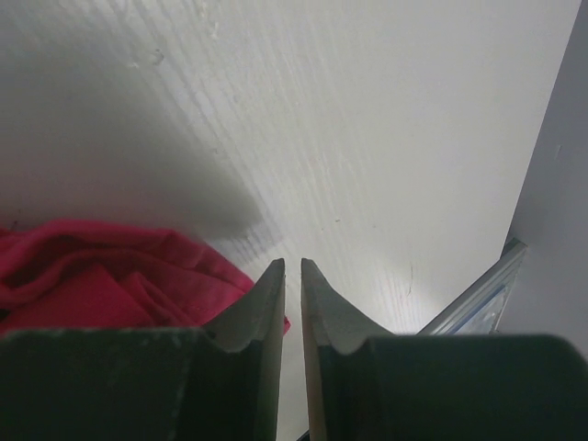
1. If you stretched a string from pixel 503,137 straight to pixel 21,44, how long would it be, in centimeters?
26.0 cm
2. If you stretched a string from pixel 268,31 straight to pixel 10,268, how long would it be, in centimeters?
9.4 cm
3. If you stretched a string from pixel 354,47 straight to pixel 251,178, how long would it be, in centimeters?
6.1 cm
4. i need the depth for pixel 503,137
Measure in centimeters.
24.1 cm
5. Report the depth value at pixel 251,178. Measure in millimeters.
139 mm
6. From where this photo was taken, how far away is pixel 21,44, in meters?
0.079 m
